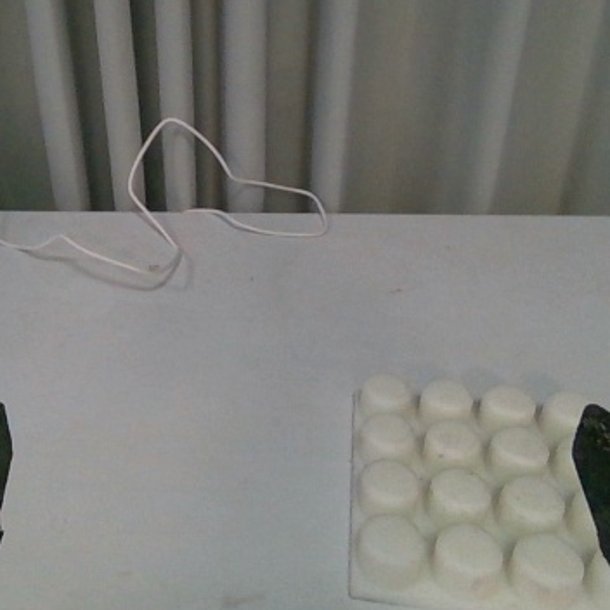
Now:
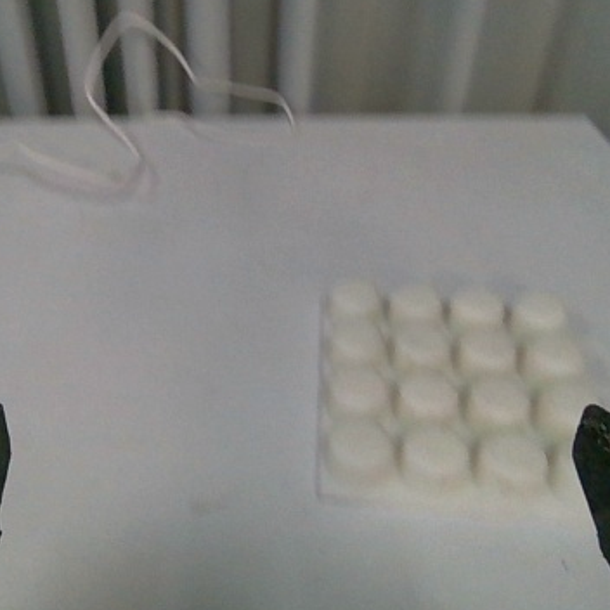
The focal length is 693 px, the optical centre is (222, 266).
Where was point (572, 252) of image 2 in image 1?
[604, 351]
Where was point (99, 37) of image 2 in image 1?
[142, 137]
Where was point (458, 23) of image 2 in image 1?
[484, 127]
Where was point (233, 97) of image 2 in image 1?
[266, 192]
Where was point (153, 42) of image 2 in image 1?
[191, 141]
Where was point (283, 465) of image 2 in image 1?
[314, 560]
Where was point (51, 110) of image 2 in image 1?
[94, 205]
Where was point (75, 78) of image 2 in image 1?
[117, 173]
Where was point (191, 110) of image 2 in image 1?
[226, 205]
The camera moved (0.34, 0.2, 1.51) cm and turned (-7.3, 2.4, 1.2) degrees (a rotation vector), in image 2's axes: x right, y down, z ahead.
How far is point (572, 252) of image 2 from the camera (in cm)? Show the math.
Match in image 1: (604, 351)
Lens distortion: small
Without the rotation = (604, 351) rotated by (7.3, -2.4, -1.2) degrees = (565, 254)
Parallax in x = 565 - 572 = -7 px, too small to triangulate
Depth ≈ 43.2 cm
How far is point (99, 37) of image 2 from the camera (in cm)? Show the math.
Match in image 1: (142, 137)
Lens distortion: small
Without the rotation = (142, 137) rotated by (7.3, -2.4, -1.2) degrees = (106, 44)
Parallax in x = 106 - 99 = 7 px, too small to triangulate
Depth ≈ 56.2 cm
